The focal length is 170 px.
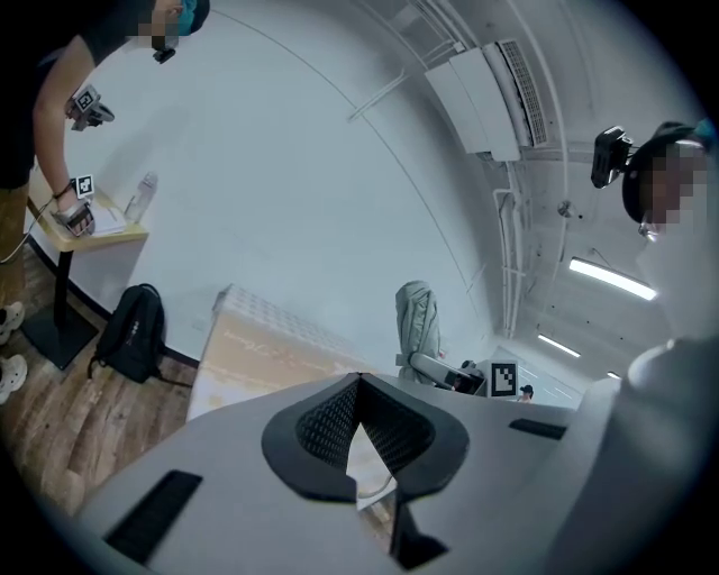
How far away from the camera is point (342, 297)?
4.184 feet

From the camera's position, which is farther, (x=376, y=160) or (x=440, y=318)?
(x=440, y=318)

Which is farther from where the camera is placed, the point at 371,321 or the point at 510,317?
the point at 510,317

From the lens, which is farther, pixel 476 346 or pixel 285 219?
pixel 476 346

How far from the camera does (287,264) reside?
100.7cm

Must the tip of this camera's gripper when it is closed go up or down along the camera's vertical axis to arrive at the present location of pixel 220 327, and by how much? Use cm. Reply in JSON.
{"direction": "down", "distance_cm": 7.5}

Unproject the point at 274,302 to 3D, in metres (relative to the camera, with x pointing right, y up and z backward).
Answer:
(-0.545, -0.091, -1.035)

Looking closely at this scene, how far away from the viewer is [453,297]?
2.118 meters

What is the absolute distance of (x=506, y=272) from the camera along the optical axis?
2112 millimetres

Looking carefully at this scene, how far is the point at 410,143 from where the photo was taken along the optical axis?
111.7cm

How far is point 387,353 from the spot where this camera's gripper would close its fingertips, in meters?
1.817

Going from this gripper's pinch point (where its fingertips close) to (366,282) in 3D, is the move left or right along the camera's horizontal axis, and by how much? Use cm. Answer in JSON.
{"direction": "right", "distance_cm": 5.7}

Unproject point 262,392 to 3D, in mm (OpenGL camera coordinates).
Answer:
(-249, -269, -364)

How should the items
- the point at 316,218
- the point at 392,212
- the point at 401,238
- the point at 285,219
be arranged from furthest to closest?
the point at 401,238 → the point at 392,212 → the point at 316,218 → the point at 285,219

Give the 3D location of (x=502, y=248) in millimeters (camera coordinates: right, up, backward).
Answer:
(1926, 535, -1842)

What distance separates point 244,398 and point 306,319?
82.9cm

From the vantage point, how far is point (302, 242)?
101.2 centimetres

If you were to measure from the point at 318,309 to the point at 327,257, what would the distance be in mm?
380

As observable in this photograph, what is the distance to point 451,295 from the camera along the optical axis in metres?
2.074

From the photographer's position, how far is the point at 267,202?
84.1 centimetres

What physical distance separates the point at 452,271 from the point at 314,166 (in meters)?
1.821

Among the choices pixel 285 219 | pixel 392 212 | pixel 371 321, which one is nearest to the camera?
pixel 285 219

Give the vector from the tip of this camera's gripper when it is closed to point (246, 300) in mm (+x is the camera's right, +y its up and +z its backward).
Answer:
(-571, -6, -653)

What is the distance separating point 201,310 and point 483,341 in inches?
205.31

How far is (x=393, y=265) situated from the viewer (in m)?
1.429

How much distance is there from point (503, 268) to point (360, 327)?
2.337m

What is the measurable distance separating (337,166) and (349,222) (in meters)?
0.381
